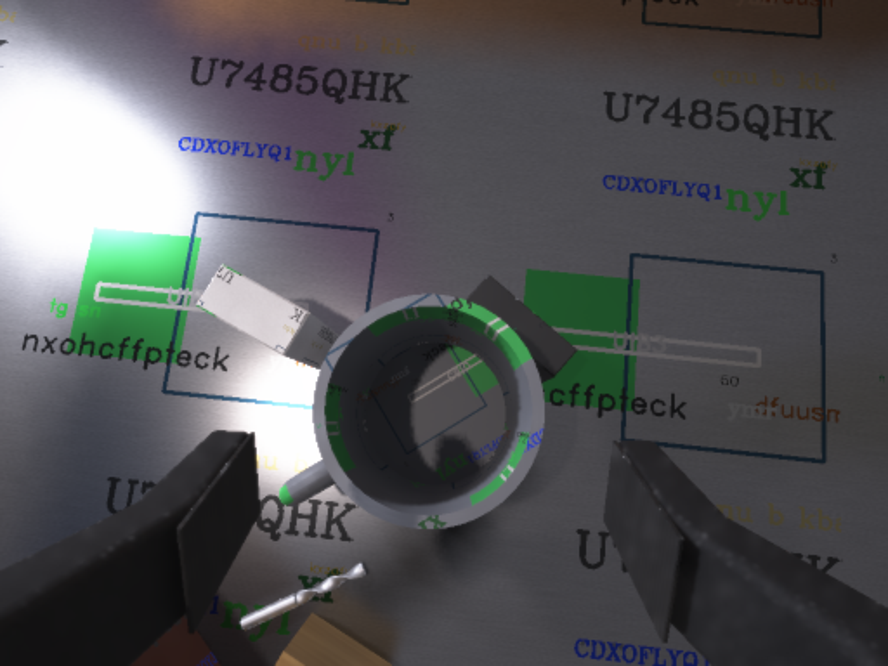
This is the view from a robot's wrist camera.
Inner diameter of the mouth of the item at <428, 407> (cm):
7.5 cm
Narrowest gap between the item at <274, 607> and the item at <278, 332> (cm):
9.6 cm
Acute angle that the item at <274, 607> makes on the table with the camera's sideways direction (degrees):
24°
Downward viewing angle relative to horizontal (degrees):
81°
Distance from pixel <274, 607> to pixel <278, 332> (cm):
14.0 cm
